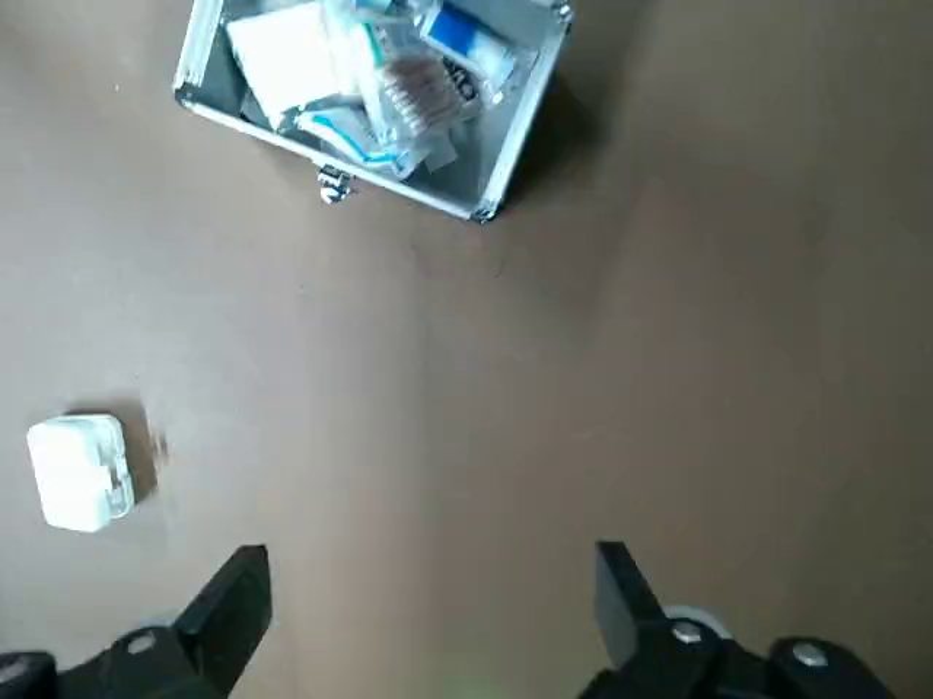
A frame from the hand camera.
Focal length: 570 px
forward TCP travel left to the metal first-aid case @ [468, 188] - 387 mm
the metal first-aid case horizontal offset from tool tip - Right: 7 mm
